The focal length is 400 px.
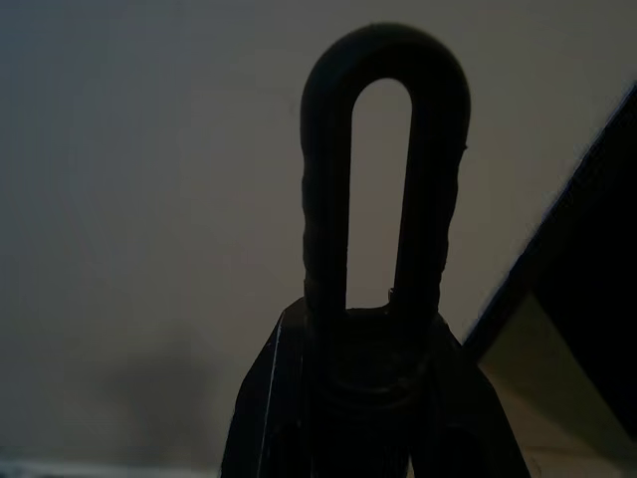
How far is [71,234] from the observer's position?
33.2cm

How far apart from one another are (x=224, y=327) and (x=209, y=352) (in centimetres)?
3.9

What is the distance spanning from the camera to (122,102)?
275 mm

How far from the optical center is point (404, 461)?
2.99 inches

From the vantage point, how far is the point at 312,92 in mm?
63

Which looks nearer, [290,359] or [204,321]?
[290,359]

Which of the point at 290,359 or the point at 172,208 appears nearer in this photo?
the point at 290,359

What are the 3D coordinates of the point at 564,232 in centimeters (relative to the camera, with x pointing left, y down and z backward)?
(-21.0, -0.3, -33.9)

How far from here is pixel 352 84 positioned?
0.199 ft

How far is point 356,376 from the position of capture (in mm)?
69

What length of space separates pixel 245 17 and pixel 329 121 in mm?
227

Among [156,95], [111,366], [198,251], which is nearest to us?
[156,95]

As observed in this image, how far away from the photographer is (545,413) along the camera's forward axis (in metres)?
0.884

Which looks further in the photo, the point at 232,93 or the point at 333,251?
the point at 232,93

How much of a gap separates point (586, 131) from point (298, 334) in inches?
12.17

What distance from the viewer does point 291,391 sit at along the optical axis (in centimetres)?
6.7

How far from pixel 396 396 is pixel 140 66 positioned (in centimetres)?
27.3

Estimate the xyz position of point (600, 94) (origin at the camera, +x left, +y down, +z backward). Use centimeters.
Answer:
(-19.7, -9.9, -27.8)

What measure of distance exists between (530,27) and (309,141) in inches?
10.33

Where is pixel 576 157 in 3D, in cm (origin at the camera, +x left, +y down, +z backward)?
(-19.7, -6.0, -30.3)

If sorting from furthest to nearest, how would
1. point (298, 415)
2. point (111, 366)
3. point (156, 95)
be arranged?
point (111, 366)
point (156, 95)
point (298, 415)

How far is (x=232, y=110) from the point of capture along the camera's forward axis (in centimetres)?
28.0

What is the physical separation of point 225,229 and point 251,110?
0.340 ft
